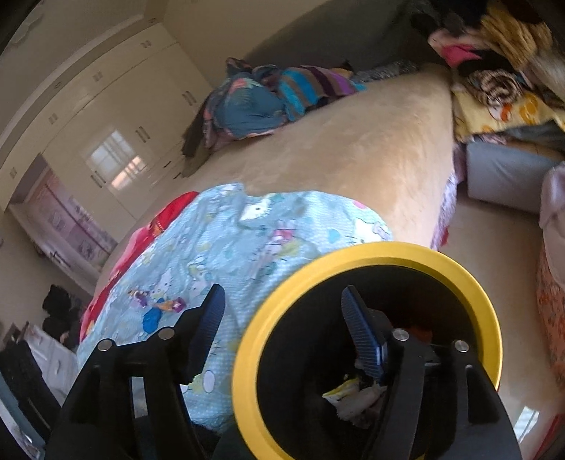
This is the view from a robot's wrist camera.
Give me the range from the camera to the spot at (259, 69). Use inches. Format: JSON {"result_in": 47.9}
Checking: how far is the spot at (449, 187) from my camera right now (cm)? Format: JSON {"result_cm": 56.9}
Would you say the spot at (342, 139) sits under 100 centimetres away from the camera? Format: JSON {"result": true}
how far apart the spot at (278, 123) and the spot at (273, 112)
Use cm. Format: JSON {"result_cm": 6.6}
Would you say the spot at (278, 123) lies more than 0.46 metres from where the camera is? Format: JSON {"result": true}
